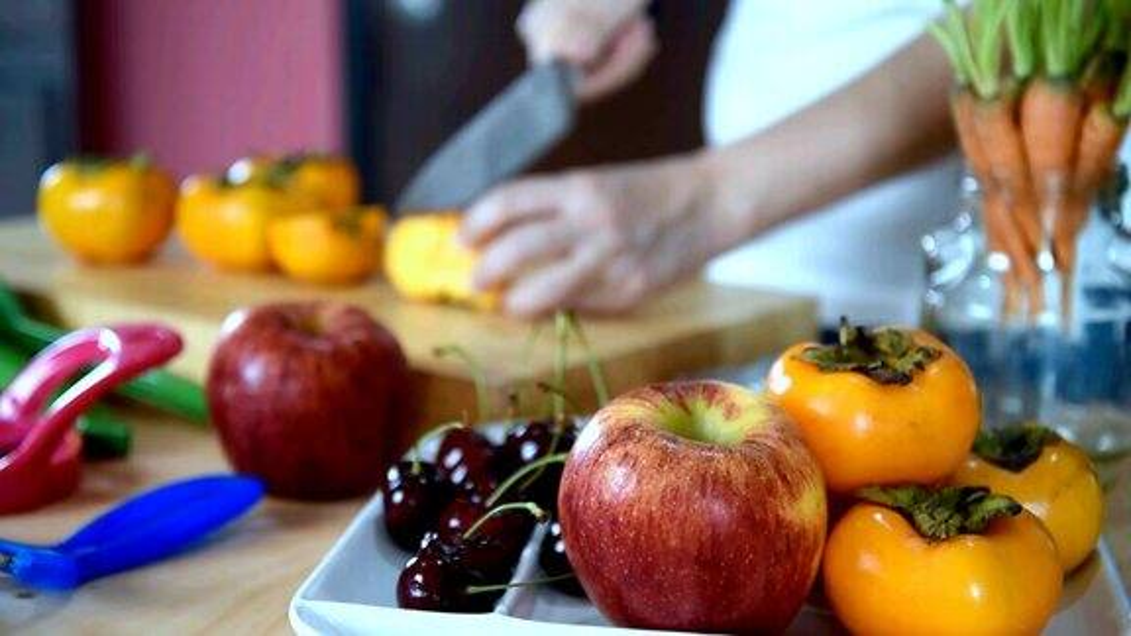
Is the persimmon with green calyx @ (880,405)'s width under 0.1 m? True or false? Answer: true
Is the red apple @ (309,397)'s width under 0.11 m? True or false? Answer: true
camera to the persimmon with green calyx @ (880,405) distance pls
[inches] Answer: About 27 in.
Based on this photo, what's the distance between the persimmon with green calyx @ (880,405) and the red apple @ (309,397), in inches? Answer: It comes to 10 in.
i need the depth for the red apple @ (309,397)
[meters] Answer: Estimated at 0.84 m.
